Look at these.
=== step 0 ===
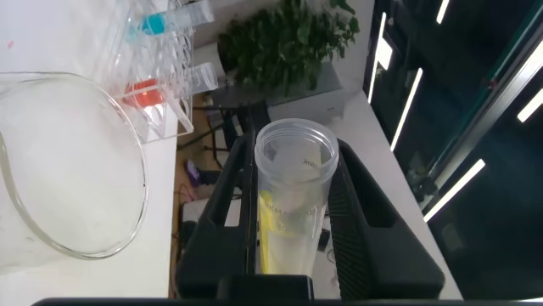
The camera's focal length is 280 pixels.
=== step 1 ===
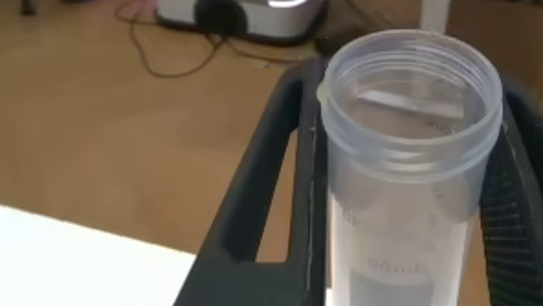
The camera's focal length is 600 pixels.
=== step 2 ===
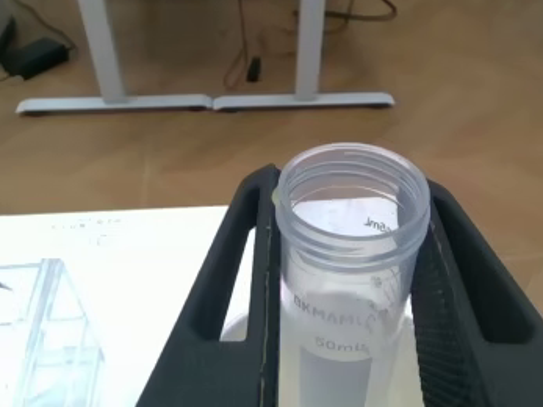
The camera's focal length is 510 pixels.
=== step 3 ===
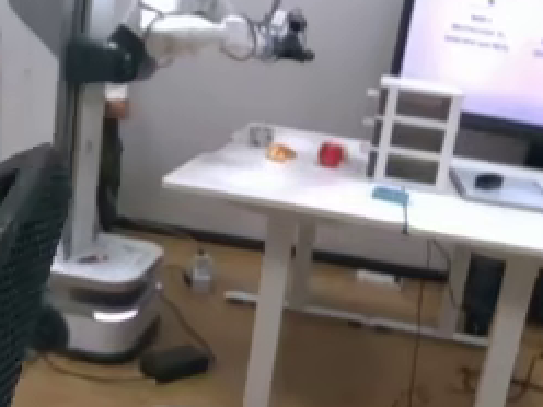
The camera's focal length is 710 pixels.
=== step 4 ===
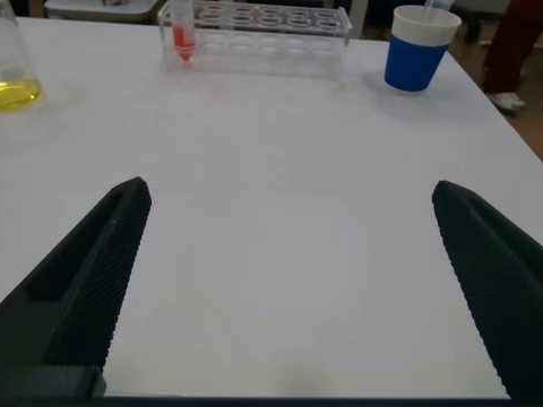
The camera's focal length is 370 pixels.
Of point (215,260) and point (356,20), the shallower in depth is point (215,260).
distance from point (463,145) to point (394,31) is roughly 0.17 m
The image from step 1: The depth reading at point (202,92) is 1.87 m.
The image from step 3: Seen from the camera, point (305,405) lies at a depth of 2.18 m.
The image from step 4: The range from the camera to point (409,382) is 0.22 m.
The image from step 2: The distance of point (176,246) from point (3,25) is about 1.98 m.
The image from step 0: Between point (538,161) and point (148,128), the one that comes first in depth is point (148,128).
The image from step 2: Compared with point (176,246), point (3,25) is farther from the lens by 1.62 m.
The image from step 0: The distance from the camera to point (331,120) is 3.81 m.
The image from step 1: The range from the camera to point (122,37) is 2.15 m.
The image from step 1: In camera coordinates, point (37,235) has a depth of 0.48 m.
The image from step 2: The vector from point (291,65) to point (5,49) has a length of 1.04 m.
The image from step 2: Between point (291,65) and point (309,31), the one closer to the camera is point (309,31).
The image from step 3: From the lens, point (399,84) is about 2.01 m away.
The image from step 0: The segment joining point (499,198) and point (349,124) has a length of 2.24 m.
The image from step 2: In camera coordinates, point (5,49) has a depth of 1.90 m.
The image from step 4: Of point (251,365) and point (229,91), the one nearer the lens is point (251,365).
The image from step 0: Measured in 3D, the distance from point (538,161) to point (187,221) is 3.91 m.
